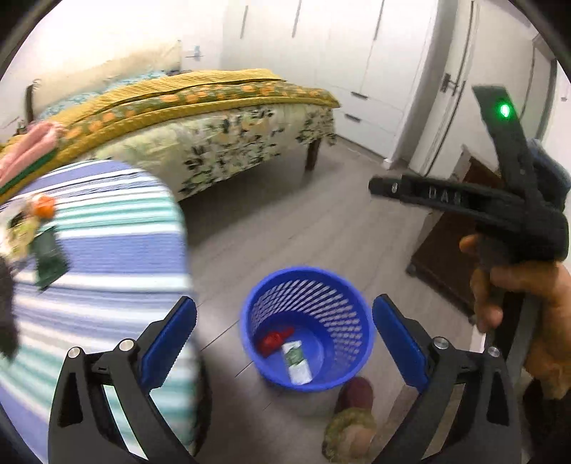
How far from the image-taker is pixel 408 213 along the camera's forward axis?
1167 mm

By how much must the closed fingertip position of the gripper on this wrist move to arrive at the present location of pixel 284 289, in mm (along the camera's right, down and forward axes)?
(-1, 79, 351)

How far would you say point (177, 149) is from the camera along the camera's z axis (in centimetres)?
53.1

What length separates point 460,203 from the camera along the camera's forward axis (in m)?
0.093

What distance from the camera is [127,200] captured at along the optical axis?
22.3 centimetres

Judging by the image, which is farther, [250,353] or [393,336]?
[250,353]

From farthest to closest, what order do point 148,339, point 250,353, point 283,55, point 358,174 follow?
point 283,55 → point 358,174 → point 250,353 → point 148,339

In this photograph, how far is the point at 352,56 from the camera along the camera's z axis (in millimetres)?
1233

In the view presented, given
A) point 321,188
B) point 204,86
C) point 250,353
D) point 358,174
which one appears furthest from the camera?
point 358,174

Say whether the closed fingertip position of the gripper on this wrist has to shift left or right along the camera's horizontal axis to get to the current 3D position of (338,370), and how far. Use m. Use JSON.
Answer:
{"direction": "right", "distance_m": 0.114}

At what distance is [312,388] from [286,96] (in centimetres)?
93.5

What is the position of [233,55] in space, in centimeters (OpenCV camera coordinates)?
(-62.4, -220.7, 188.2)

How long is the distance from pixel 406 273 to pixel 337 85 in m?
1.569

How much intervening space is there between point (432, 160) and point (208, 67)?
276.2 cm

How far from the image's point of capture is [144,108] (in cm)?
42.0

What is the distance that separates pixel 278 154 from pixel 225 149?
305mm

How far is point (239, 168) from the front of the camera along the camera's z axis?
778mm

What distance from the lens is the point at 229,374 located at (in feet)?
1.601

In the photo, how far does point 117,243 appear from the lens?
17.6cm

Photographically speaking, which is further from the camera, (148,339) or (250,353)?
(250,353)

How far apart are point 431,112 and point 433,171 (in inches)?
21.52

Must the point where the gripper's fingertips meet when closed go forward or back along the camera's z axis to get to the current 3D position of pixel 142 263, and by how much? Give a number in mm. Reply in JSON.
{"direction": "forward", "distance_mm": 37}

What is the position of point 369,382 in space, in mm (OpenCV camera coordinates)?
(231, 395, 471)

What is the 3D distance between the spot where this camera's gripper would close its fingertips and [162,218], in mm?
166

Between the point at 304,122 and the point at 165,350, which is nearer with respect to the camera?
the point at 165,350

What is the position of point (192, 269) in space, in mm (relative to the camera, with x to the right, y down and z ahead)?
(-315, 106, 695)

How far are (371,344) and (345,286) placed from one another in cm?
13.8
